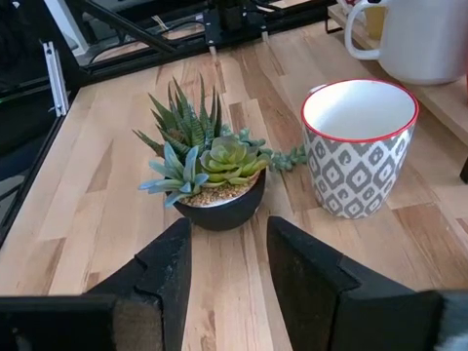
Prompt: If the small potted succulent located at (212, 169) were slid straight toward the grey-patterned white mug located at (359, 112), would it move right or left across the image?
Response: right

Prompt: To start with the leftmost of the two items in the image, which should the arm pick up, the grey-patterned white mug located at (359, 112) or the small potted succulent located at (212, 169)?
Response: the small potted succulent

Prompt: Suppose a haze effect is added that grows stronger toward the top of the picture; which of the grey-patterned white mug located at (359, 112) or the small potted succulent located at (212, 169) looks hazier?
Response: the grey-patterned white mug

